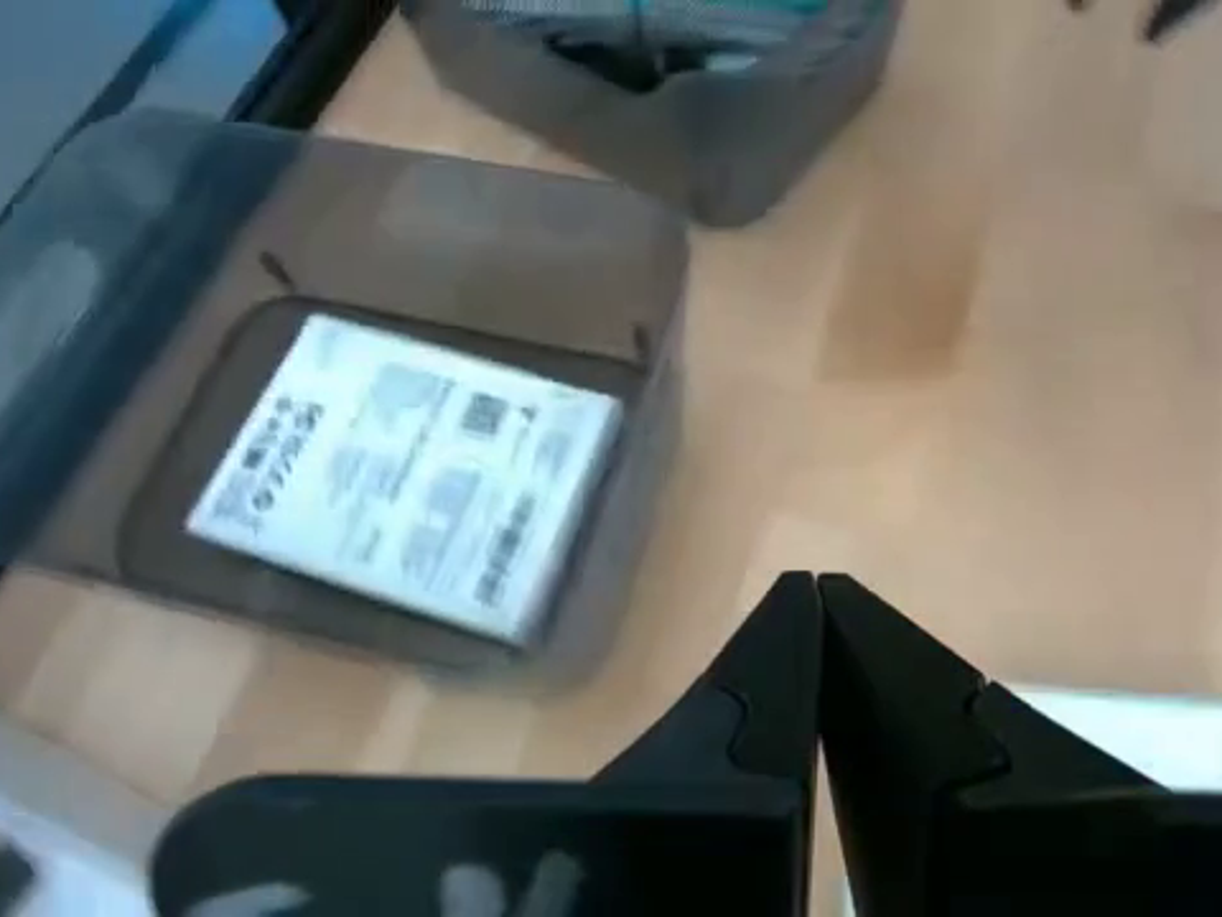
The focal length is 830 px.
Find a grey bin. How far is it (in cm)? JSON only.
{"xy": [199, 230], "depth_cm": 28.6}
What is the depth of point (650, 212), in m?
0.228
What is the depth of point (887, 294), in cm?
31.1
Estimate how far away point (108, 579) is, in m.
0.272
